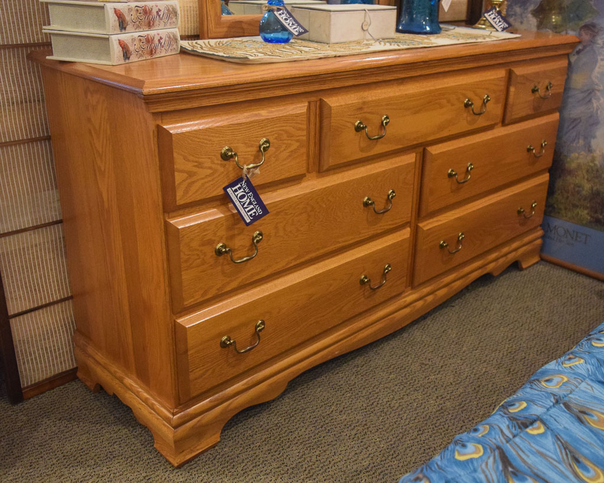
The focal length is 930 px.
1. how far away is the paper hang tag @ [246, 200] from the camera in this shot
In this image, the depth of the paper hang tag @ [246, 200] is roughly 199.6cm.
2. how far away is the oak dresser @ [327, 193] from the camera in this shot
In this image, the depth of the oak dresser @ [327, 193] is roughly 220.6cm.
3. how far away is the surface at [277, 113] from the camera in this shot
In this image, the depth of the surface at [277, 113] is roughly 203.9cm.
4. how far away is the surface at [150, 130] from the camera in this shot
In this image, the depth of the surface at [150, 130] is roughly 186.9cm.
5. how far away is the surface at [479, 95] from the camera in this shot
In this image, the depth of the surface at [479, 95] is roughly 253.7cm.
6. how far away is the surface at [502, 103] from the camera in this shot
In this image, the depth of the surface at [502, 103] is roughly 265.9cm.
